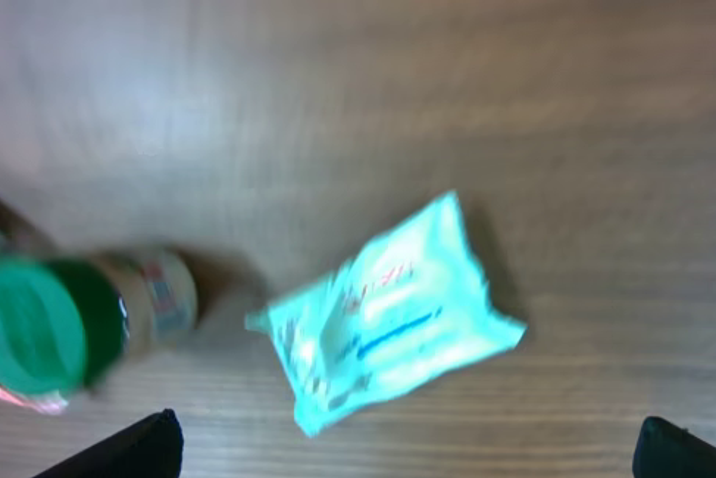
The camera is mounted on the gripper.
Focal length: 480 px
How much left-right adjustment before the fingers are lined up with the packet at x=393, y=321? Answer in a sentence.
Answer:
I need to move sideways to line up with the packet at x=393, y=321, and the move is 0.3 inches left.
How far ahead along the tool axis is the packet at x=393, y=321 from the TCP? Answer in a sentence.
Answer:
Along the gripper's pointing direction, the packet at x=393, y=321 lies ahead of the fingertips by 5.2 inches.
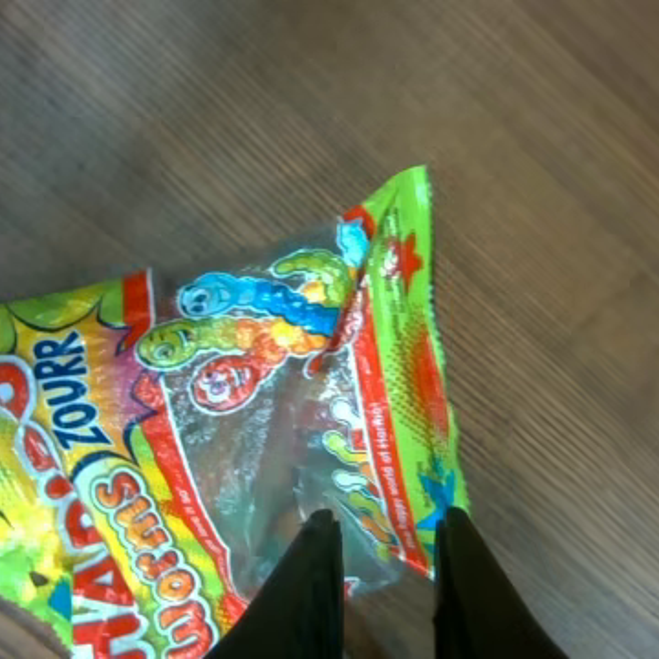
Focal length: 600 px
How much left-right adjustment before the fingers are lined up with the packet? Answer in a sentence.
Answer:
I need to move sideways to line up with the packet, and the move is 3.2 inches left.
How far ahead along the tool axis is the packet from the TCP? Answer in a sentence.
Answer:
Along the gripper's pointing direction, the packet lies ahead of the fingertips by 3.4 inches.
